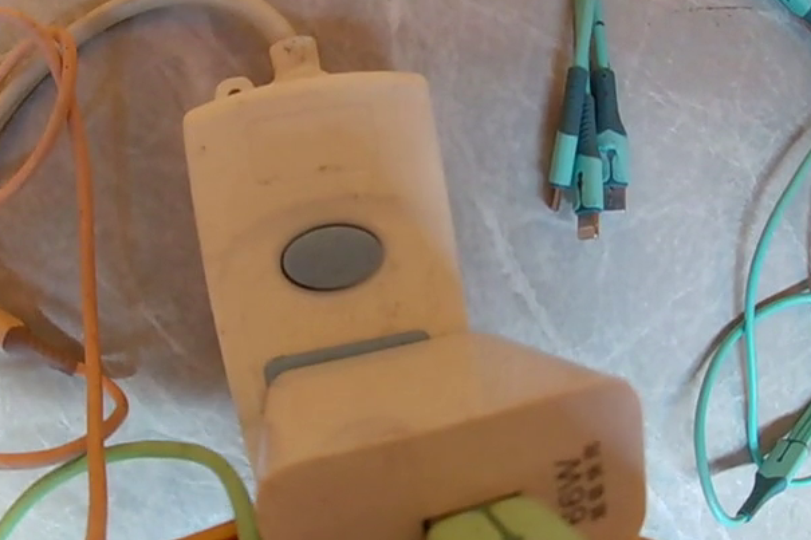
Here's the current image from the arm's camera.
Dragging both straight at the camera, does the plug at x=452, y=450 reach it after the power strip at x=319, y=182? no
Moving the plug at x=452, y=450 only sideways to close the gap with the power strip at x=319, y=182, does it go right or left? left
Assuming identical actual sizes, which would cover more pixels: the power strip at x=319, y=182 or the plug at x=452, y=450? the plug
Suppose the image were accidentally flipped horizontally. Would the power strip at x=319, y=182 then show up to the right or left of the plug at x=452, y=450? right
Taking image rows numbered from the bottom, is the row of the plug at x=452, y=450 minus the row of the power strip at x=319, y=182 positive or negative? negative
